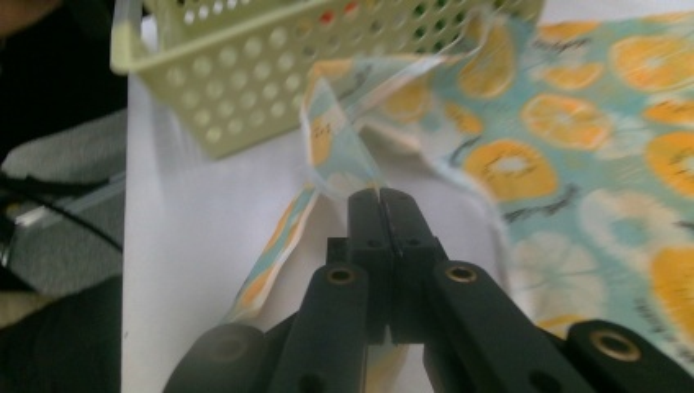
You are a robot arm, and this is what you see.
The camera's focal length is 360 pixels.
Pixel (565, 284) nearer to the lens than pixel (161, 323)? Answer: yep
pixel (293, 275) or pixel (414, 370) nearer to camera Answer: pixel (414, 370)
Check which of pixel (133, 198) and pixel (586, 203) is farther from the camera. Answer: pixel (133, 198)
Give me the direct distance from pixel (293, 275) to pixel (161, 323). Answer: approximately 7.3 centimeters
Please verify whether the lens is less than 37 centimeters from pixel (175, 110). Answer: yep
Straight-line distance, pixel (414, 370) to pixel (133, 198)? Answer: approximately 21.3 centimeters
